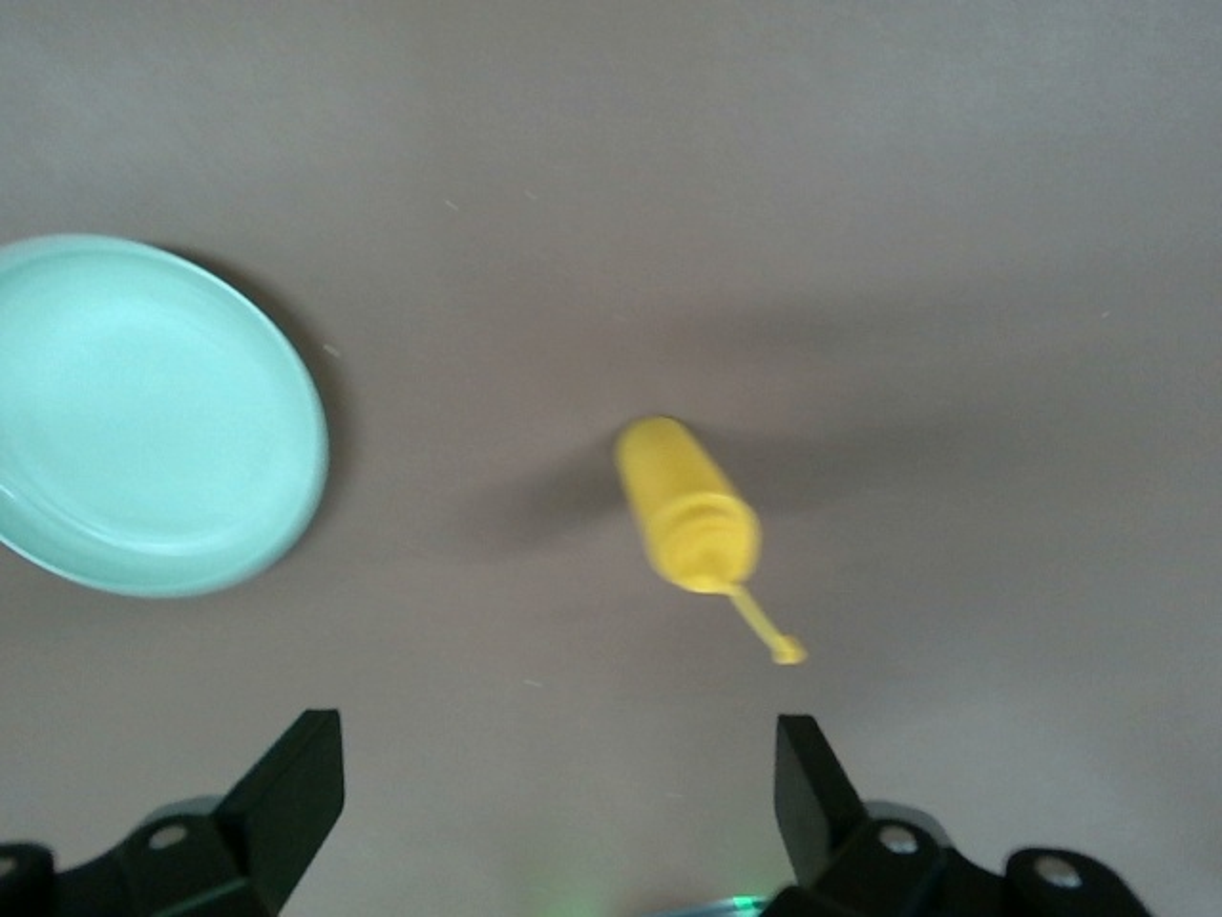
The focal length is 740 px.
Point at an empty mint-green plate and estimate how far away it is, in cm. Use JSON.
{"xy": [146, 413], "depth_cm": 41.2}
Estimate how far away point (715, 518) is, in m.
0.324
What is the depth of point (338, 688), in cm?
49.3
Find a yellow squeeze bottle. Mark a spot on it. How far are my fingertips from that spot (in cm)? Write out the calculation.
Where the fingertips would meet: at (567, 730), depth ~ 16.4 cm
Yellow squeeze bottle: at (688, 507), depth ~ 33.1 cm
Forward = object depth - fingertip depth = 33.1 - 16.4 = 16.7 cm
Right of the fingertips ~ 4.3 cm
Down from the fingertips ~ -3.9 cm
Total distance = sqrt(forward**2 + right**2 + down**2) = sqrt(16.7**2 + 4.3**2 + (-3.9)**2) = 17.7 cm
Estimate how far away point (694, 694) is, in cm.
53.0
